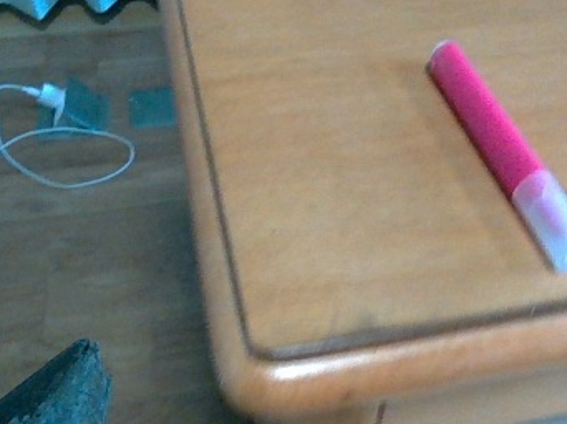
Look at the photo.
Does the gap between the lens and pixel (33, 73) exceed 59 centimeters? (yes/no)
yes
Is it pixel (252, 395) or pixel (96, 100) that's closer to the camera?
pixel (252, 395)
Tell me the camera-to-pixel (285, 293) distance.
21.1 centimeters
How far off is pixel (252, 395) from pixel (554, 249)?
11.2 centimeters
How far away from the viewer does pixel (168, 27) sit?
36.0 centimeters
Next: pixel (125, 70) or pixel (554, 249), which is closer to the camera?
pixel (554, 249)
